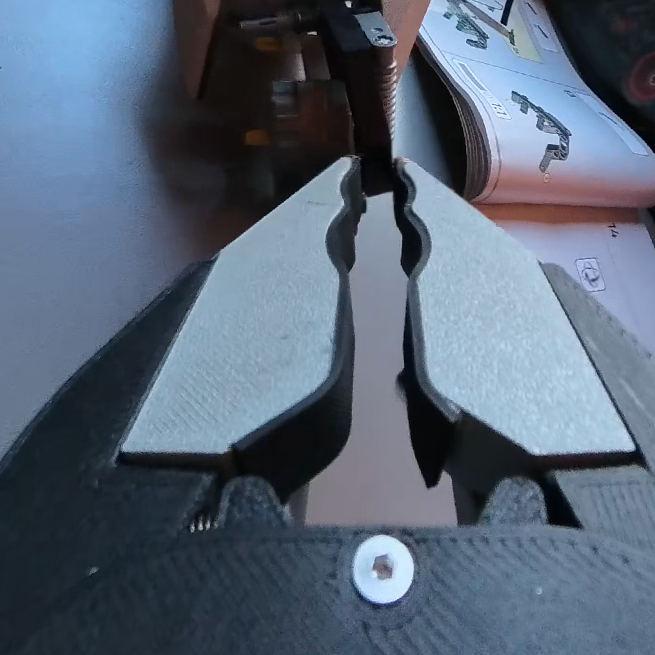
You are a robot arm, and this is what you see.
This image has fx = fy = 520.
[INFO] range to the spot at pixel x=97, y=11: 176mm
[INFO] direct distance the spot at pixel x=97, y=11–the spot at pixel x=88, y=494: 180mm
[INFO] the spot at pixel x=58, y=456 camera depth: 72mm
